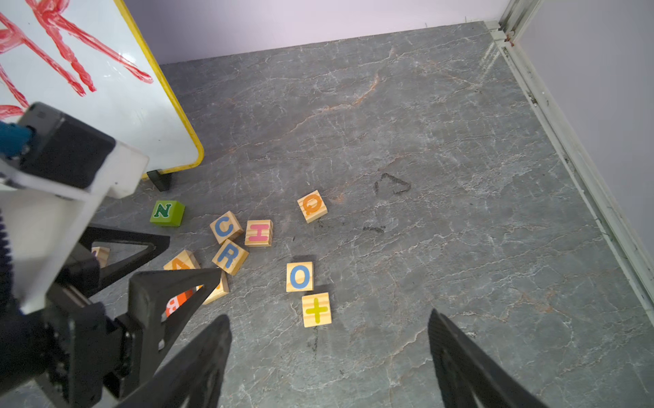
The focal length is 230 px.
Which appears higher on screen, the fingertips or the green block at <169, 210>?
The green block at <169, 210>
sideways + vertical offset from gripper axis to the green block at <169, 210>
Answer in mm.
Left by 211 mm, down by 58 mm
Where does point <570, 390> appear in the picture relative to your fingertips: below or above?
Below
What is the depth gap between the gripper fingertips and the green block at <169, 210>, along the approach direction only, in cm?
Approx. 19.8 cm
